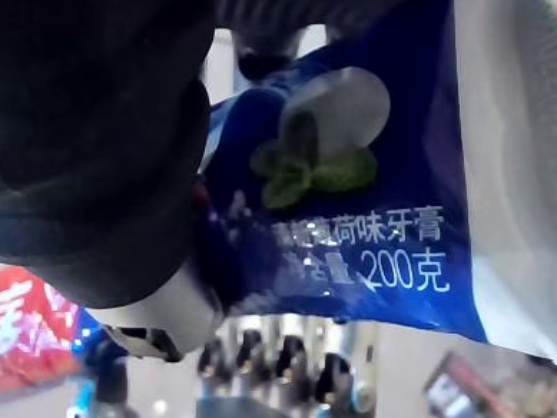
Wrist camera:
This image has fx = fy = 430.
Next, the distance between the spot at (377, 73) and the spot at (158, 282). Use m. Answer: roughly 0.06 m
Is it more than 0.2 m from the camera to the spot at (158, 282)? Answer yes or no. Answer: No.
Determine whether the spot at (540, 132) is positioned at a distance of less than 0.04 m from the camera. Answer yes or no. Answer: No.
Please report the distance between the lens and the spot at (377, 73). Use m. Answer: Close to 0.08 m.
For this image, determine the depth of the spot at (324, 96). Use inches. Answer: It's 3 in away.
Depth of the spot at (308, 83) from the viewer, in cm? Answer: Its depth is about 9 cm.
